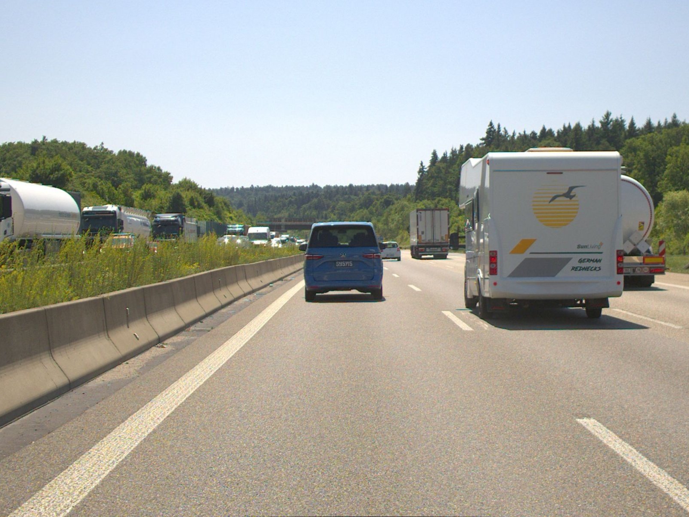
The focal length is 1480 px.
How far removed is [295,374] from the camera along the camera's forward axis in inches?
638

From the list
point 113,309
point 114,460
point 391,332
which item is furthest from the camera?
point 391,332

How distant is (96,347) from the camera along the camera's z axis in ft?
54.4

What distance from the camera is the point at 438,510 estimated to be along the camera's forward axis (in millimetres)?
8102

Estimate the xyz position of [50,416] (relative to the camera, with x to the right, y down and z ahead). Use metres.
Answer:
(-2.52, 1.34, 12.68)

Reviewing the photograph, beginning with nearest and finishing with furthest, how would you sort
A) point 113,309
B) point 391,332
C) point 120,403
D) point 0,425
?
point 0,425, point 120,403, point 113,309, point 391,332

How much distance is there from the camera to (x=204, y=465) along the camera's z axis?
9.80m

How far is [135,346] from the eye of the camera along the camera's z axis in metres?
18.5

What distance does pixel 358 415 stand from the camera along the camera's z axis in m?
12.4

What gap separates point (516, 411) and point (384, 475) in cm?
355

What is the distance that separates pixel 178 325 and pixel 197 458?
12.9 m

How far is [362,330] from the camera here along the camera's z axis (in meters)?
23.4

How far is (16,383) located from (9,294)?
7.74 feet

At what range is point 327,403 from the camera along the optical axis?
1331 cm

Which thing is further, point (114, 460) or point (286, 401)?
point (286, 401)

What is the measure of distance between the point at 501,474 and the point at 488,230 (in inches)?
761

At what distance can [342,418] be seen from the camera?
40.0 feet

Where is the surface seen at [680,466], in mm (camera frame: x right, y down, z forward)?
(2188, 1347, 9592)

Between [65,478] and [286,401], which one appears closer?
[65,478]

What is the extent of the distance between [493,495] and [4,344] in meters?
5.46

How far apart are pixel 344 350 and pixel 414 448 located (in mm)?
8923

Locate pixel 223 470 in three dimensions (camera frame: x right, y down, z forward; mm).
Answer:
(-783, 1366, 9578)

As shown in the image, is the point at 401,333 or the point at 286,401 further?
the point at 401,333
